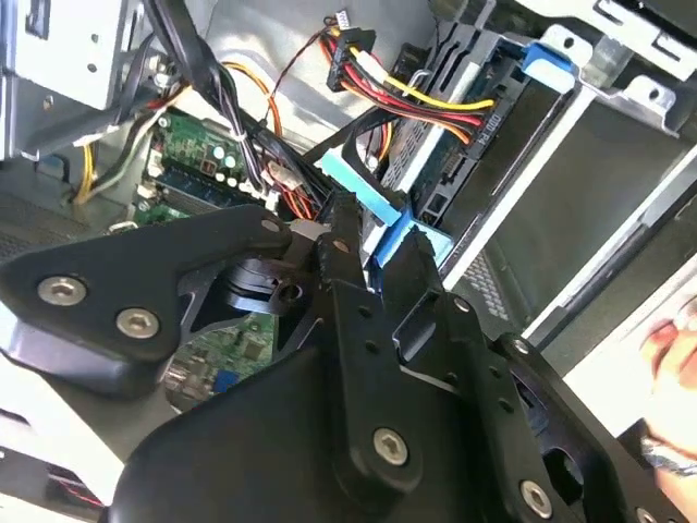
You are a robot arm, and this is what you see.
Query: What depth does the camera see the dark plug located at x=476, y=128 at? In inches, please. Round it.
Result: 6 inches
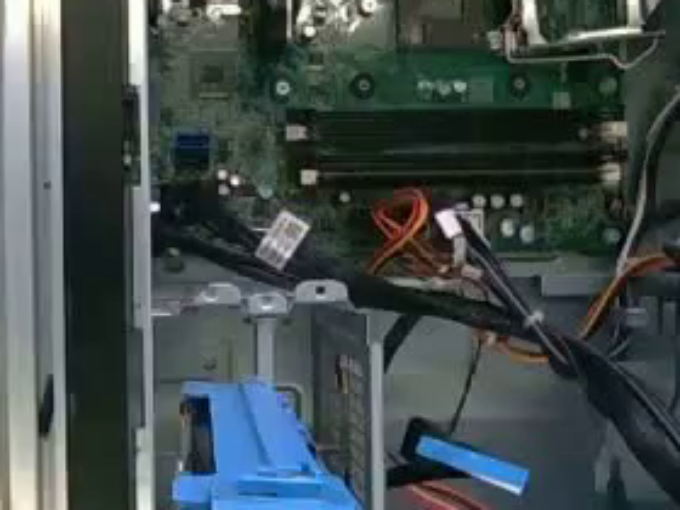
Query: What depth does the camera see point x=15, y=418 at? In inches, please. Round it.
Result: 18 inches
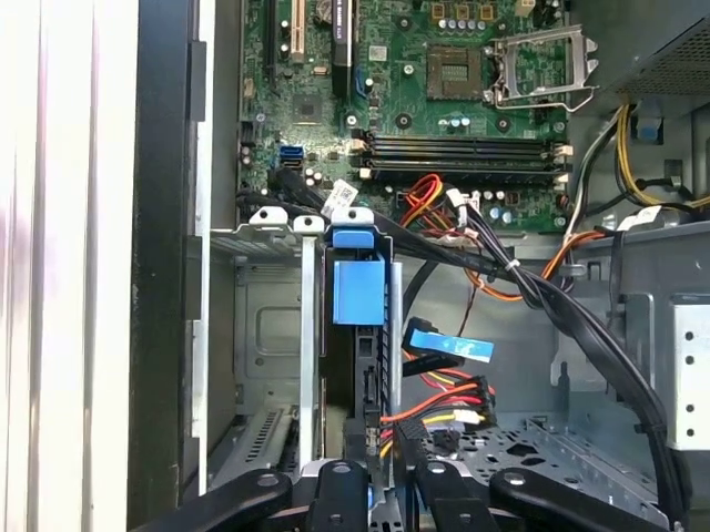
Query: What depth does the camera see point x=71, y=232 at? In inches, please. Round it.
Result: 13 inches
